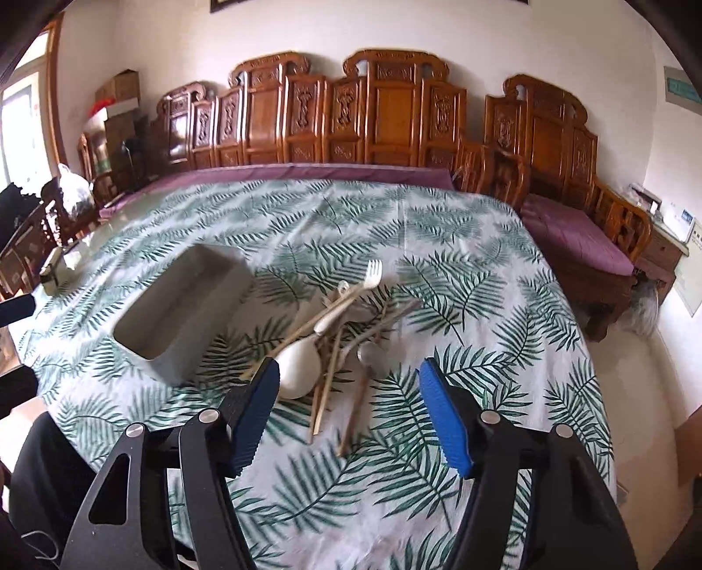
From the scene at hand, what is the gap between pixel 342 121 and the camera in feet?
3.790

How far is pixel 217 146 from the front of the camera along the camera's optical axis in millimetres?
1330

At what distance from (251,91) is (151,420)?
64.05 inches

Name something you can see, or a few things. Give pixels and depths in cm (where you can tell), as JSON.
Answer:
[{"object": "small bottle", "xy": [51, 272]}, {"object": "metal spoon", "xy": [369, 351], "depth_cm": 29.2}, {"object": "cream spoon", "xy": [299, 362], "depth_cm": 25.7}, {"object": "cream fork", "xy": [372, 274], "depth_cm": 39.7}]

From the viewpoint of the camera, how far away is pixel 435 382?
3.91 inches

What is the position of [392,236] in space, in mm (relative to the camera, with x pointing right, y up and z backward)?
(79, 108, -480)

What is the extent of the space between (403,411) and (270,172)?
1.241 meters

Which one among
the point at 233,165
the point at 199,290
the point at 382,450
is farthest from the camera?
the point at 233,165

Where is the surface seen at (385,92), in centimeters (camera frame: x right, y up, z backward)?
(17.8, 99.2, -103.7)

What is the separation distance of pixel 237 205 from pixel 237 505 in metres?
0.635

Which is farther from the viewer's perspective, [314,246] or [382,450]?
[314,246]

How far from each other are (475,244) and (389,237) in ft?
0.549

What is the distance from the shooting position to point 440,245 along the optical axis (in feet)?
1.521

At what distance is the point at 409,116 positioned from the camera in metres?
1.075

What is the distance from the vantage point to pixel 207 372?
272mm

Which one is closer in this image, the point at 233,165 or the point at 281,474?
the point at 281,474

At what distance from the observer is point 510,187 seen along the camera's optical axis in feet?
2.457

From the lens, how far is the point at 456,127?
1043 millimetres
